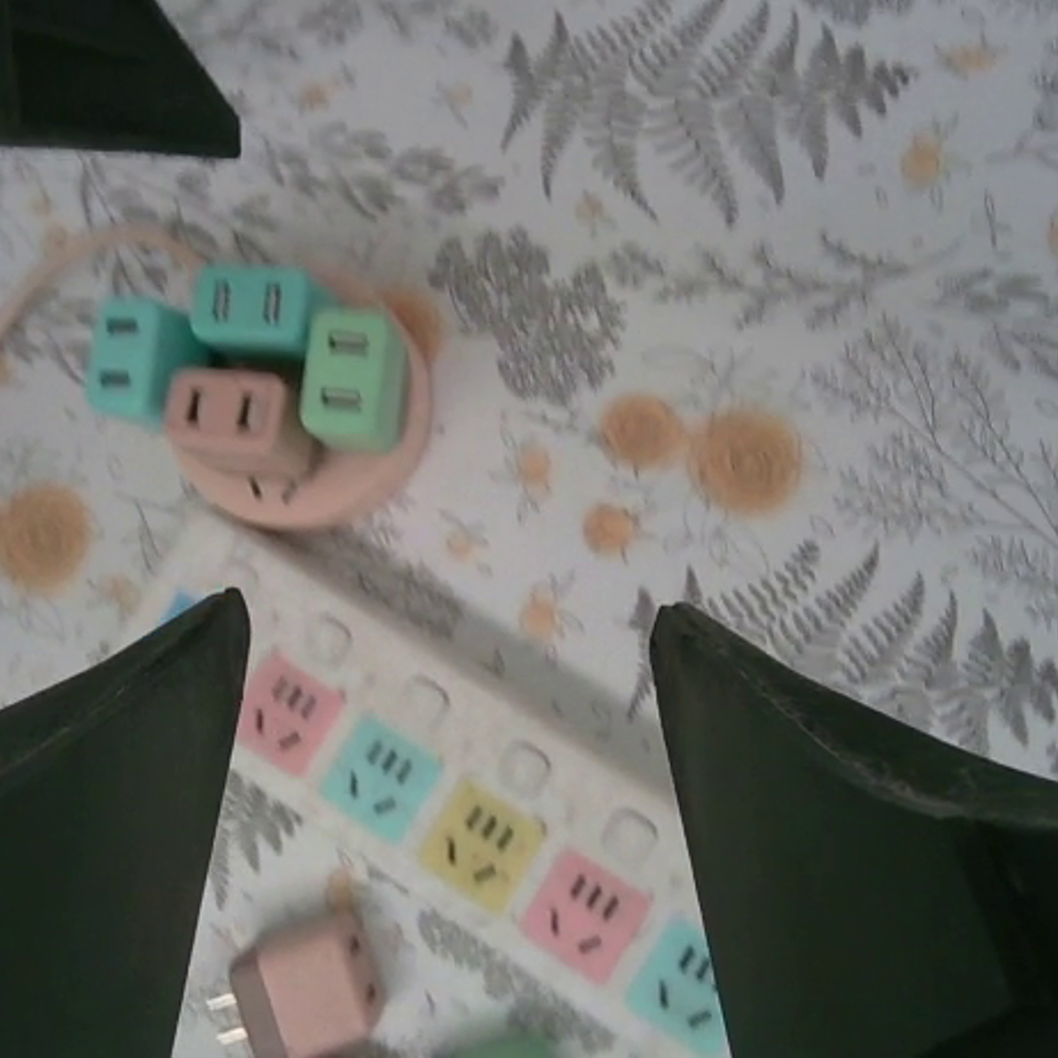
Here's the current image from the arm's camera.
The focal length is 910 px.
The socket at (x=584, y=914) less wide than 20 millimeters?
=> no
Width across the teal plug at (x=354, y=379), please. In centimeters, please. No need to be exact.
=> That'd be about 3 centimeters.
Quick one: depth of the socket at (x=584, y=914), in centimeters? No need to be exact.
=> It's 30 centimeters away.
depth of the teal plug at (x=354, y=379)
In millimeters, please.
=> The depth is 285 millimeters.
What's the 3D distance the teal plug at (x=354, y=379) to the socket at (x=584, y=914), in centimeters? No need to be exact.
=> ~19 centimeters
